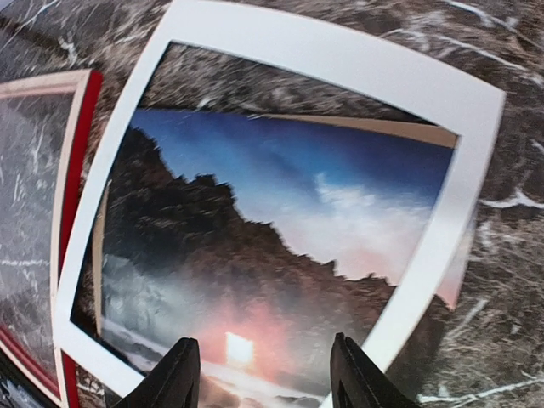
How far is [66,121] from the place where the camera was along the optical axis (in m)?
0.271

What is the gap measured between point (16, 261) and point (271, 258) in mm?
378

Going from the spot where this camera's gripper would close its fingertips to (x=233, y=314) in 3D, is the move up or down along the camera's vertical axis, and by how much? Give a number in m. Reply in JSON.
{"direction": "down", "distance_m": 0.032}

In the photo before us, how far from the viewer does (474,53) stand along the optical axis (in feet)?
0.540

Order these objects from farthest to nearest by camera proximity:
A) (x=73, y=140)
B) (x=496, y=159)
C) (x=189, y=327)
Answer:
(x=73, y=140), (x=189, y=327), (x=496, y=159)

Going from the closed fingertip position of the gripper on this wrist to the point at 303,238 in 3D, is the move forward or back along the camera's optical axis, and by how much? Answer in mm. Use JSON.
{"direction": "forward", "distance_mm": 104}

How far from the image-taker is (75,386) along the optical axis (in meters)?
0.275

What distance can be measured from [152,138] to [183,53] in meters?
0.083

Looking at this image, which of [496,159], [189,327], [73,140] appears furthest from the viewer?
[73,140]

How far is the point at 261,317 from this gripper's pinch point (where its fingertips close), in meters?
0.117

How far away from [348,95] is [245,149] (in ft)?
0.279

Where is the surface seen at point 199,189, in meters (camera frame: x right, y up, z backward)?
(-0.049, 0.011, -0.218)

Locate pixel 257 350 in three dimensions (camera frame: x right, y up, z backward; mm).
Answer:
(-5, -113, -207)

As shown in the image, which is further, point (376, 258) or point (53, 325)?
point (53, 325)

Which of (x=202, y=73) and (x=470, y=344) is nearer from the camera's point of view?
(x=470, y=344)

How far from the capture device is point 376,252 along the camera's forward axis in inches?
7.26

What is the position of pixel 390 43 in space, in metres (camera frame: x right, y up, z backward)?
(0.095, 0.121, -0.182)

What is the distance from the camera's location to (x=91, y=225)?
0.250 meters

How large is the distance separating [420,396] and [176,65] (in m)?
0.347

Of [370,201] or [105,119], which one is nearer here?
[370,201]

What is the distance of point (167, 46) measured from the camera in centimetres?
23.4

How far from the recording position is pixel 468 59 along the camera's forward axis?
0.166 m

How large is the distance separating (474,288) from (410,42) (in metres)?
0.189

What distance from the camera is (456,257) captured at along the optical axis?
0.551ft

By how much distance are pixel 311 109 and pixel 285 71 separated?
37 mm

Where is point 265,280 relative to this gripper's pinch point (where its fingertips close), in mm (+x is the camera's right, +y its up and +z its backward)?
(1, -2, -111)

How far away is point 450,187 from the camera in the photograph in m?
0.170
